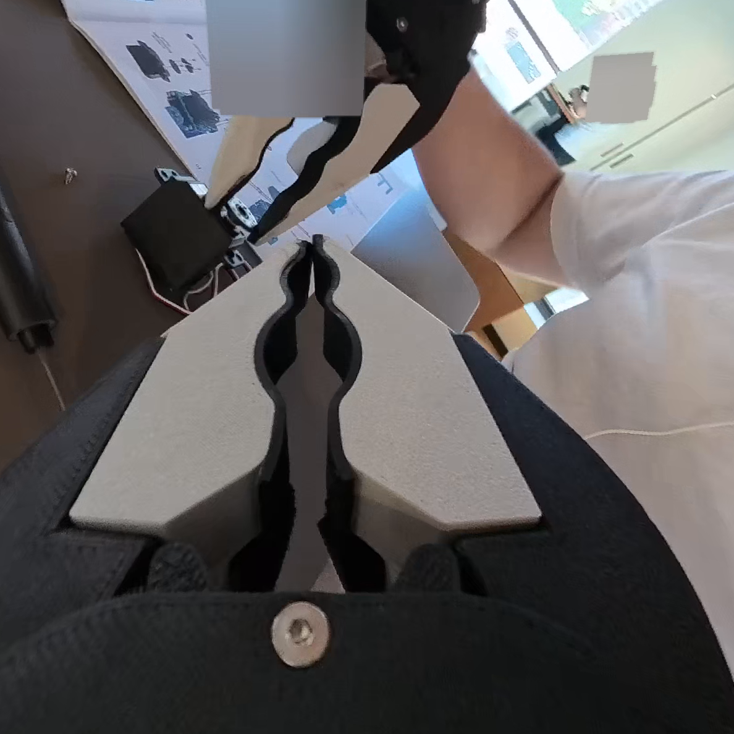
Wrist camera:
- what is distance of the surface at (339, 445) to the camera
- The camera is 8 centimeters from the surface at (339, 445).
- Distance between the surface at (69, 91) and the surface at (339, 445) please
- I'd say 25 centimeters.
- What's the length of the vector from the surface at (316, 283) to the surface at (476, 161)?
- The distance is about 29 centimeters.
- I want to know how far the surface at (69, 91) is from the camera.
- It's 22 centimeters away.
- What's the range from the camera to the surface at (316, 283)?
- Somewhere near 12 centimeters.
